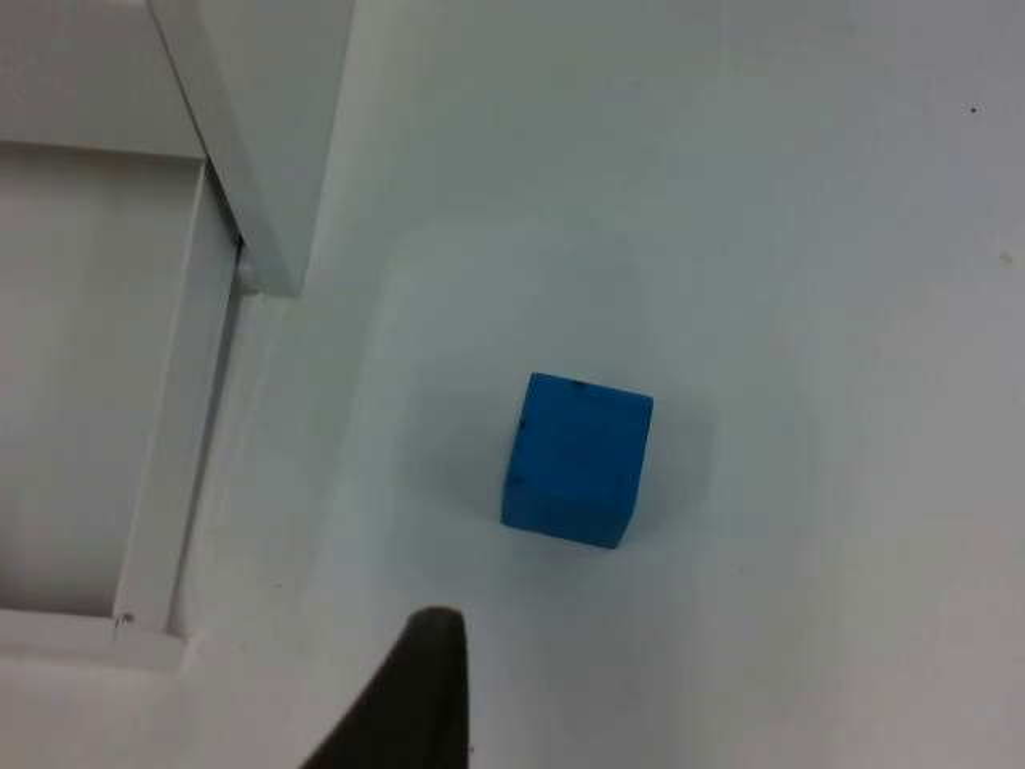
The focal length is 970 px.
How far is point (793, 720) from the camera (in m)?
0.383
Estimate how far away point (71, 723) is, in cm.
37.3
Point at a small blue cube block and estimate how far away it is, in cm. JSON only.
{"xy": [575, 458], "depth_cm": 37.2}
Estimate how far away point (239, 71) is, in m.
0.350
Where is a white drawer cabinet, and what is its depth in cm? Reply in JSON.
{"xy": [265, 112], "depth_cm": 38.5}
